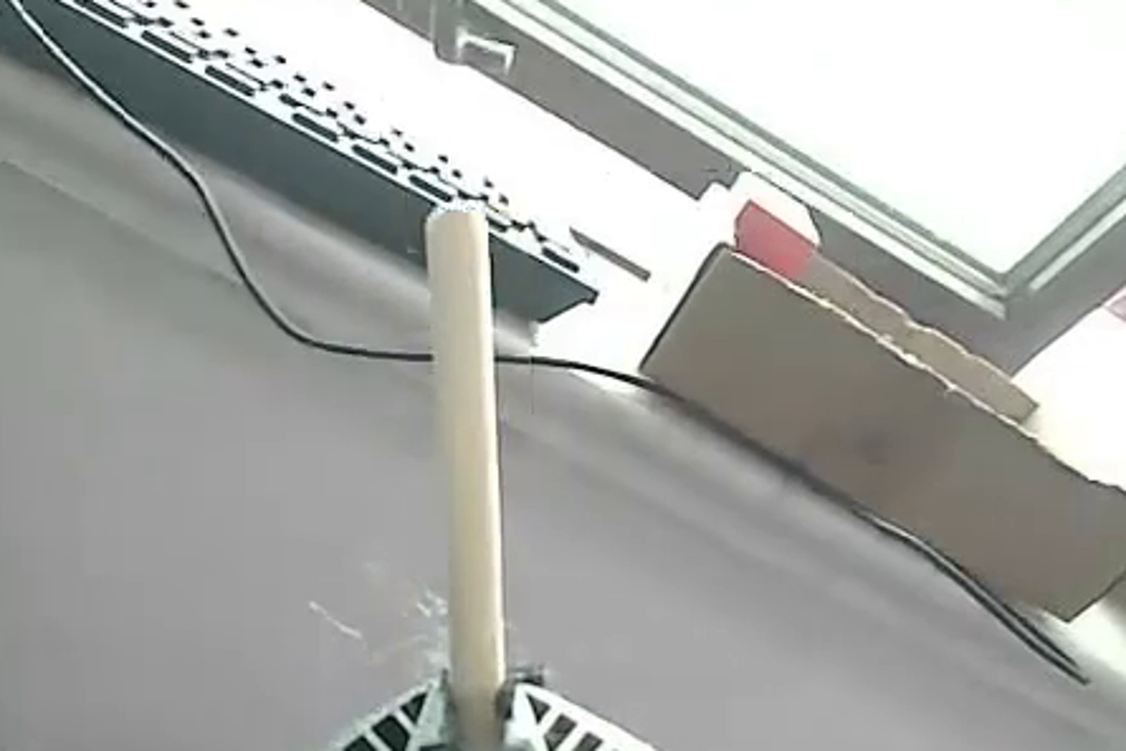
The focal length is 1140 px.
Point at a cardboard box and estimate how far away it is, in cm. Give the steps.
Location: (823, 390)
Edges: (866, 505), (947, 380)
Apparent size = sqrt((947 - 866)^2 + (505 - 380)^2) = 149 px
Real size ≈ 5.1 cm
Depth = focal length * real size / apparent size = 1140 * 5.1 / 149 = 39.0 cm
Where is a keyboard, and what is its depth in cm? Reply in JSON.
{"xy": [221, 92], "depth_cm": 33.5}
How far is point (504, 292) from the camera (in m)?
0.373
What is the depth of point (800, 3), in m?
0.673
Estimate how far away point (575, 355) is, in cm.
37.4
